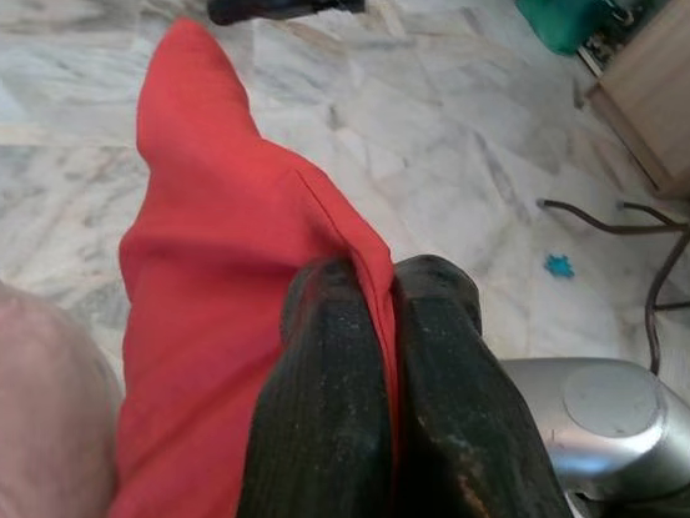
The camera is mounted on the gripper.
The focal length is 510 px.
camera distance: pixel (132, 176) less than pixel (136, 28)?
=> yes
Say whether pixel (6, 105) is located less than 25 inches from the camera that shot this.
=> no
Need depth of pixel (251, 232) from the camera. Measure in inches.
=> 4.4 inches
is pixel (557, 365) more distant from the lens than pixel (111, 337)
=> no
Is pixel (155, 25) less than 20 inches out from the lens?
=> no
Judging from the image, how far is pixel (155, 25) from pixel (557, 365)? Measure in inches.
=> 52.3 inches
